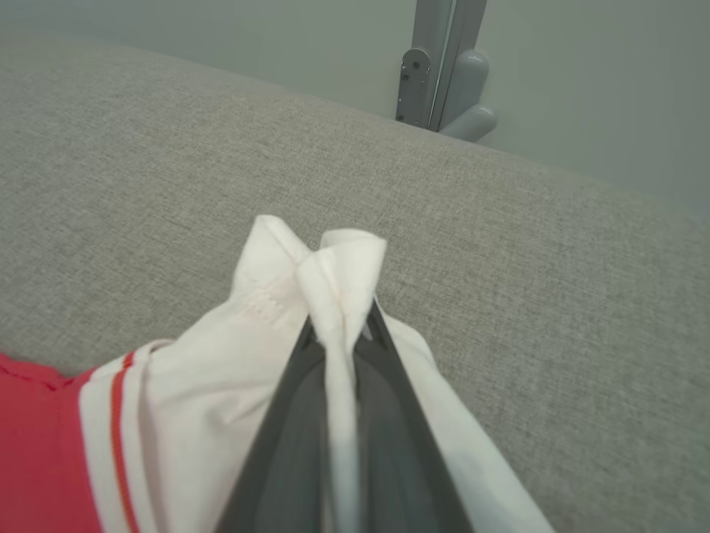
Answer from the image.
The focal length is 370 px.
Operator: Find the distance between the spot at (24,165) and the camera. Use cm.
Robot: 15.1 cm or so.
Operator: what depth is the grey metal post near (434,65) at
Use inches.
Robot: Around 17.7 in.
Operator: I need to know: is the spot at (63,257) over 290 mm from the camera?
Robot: No.
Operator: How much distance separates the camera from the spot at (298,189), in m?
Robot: The camera is 0.157 m from the spot at (298,189).
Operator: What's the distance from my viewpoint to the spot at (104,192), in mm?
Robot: Looks like 146 mm.
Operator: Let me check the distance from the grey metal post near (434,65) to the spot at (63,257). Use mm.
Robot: About 452 mm, straight-line.
